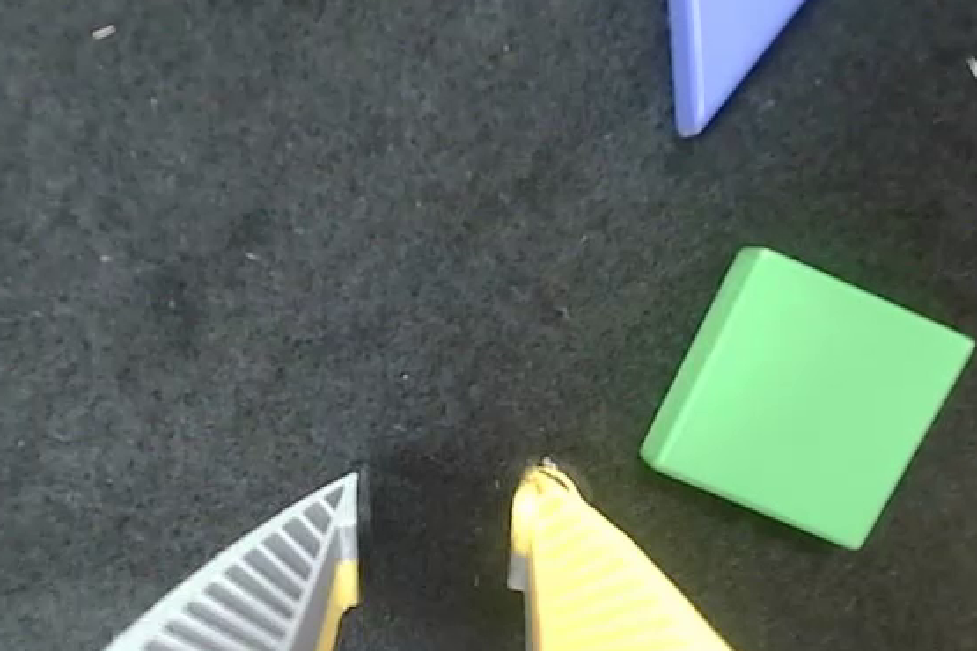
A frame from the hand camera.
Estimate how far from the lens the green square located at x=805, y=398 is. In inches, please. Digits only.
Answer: 5
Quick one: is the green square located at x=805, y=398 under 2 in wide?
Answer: yes
